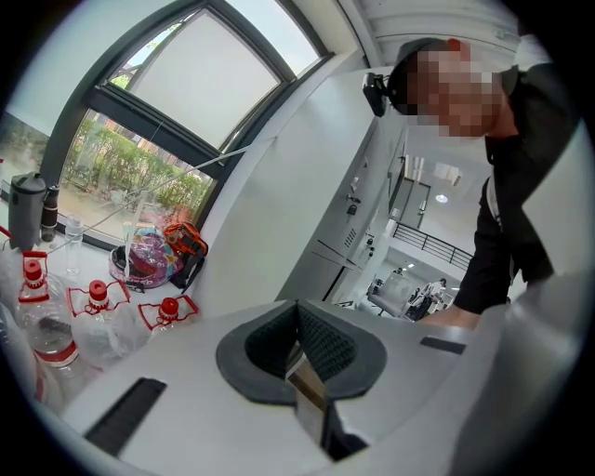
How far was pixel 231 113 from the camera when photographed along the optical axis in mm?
664

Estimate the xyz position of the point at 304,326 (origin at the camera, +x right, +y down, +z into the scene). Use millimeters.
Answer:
(6, 68, 92)

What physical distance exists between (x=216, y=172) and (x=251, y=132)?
321 mm

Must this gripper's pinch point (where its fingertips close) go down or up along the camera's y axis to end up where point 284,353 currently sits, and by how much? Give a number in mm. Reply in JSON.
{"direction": "down", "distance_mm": 34}

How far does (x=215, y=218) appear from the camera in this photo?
0.65 metres

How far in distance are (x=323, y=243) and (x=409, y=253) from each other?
23.599 ft

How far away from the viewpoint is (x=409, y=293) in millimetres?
1628

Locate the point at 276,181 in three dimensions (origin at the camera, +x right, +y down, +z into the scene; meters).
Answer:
(-0.067, -0.174, 0.445)

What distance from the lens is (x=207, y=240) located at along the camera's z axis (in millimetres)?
624

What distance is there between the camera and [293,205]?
1.201 ft

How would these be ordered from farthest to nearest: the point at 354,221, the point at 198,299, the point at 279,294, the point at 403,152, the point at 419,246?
the point at 419,246 > the point at 403,152 > the point at 198,299 > the point at 354,221 > the point at 279,294

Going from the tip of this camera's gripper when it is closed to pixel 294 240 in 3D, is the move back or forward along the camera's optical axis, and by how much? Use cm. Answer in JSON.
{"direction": "forward", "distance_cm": 22.0}

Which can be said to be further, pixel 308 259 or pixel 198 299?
pixel 198 299

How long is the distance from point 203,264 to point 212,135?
0.74 m

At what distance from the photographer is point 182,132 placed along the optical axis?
0.48 metres

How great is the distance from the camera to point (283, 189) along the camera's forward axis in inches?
16.23

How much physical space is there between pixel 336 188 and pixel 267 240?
0.733 ft

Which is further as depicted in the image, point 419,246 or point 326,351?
point 419,246

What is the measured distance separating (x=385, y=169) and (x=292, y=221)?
0.50 m

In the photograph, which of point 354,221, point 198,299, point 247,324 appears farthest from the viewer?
point 198,299

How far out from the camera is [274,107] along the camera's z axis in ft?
2.36

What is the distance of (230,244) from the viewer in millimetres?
483

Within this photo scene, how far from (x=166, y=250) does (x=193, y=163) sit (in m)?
0.46

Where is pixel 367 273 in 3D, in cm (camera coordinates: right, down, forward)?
(59.0, 32.9, 107.0)

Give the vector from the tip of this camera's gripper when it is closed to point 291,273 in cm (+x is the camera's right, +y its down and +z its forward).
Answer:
(-2.0, 3.6, 19.9)

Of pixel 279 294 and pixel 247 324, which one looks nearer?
pixel 247 324

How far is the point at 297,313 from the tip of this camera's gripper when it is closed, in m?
0.02
